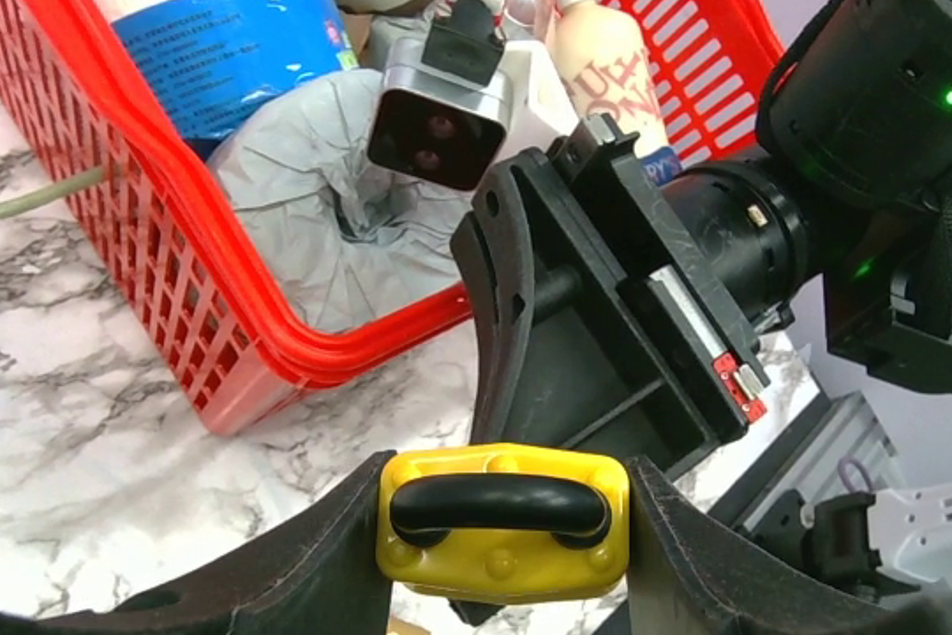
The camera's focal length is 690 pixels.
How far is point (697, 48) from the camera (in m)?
0.525
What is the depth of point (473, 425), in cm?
19.1
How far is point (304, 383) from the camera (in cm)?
23.3
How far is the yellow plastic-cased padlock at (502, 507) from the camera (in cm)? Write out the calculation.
Actual size ≈ 2.9 cm
Endpoints: (502, 445), (502, 604)
Apparent size = 604 - 445 = 159 px
Distance from the camera = focal length * actual size / apparent size = 690 * 2.9 / 159 = 12.6 cm
